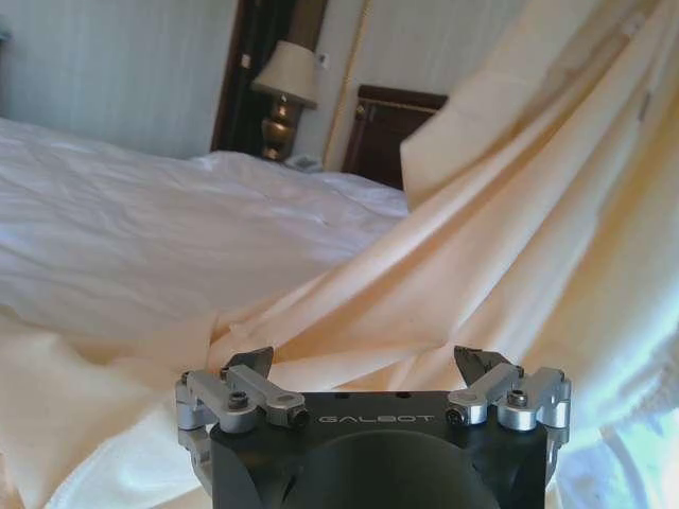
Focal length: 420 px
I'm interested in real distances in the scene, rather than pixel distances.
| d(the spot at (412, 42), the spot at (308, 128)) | 2.9 ft |
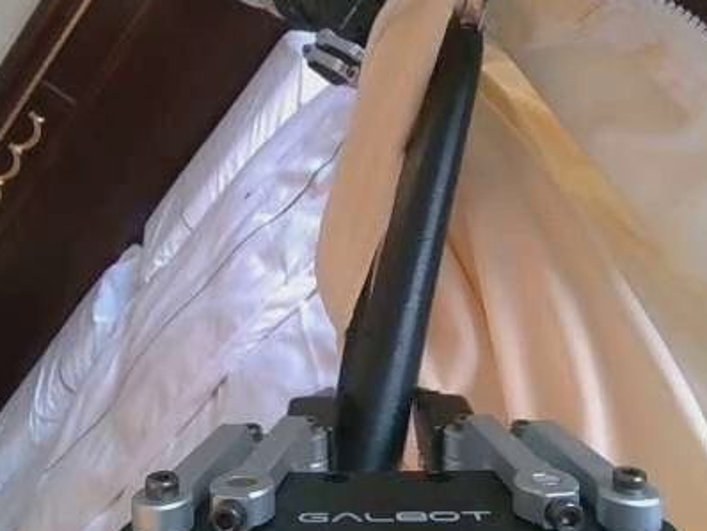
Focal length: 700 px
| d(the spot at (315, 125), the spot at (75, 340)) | 3.5 ft |
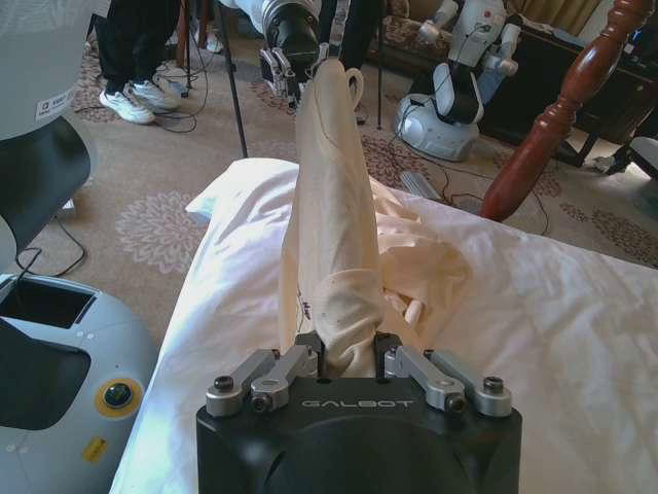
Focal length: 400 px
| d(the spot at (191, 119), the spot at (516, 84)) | 8.0 ft |
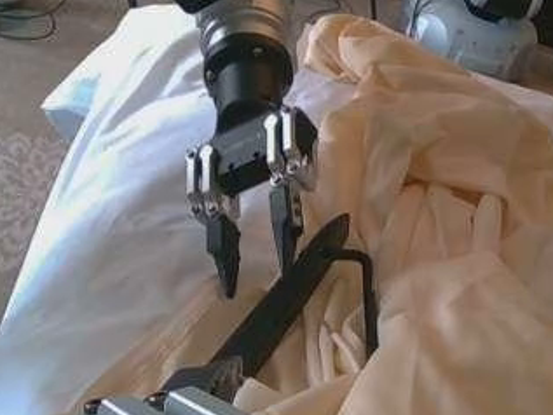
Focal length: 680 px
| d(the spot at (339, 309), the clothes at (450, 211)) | 0.5 ft |
